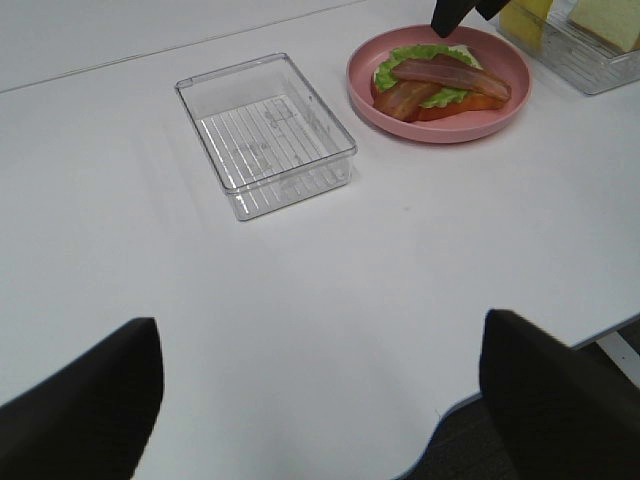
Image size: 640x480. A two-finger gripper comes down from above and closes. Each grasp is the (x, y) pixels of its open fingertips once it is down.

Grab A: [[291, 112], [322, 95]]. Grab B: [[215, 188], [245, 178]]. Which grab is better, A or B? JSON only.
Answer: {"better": "A", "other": "off_balance"}

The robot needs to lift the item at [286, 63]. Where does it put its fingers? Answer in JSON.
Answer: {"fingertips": [[299, 125], [329, 102]]}

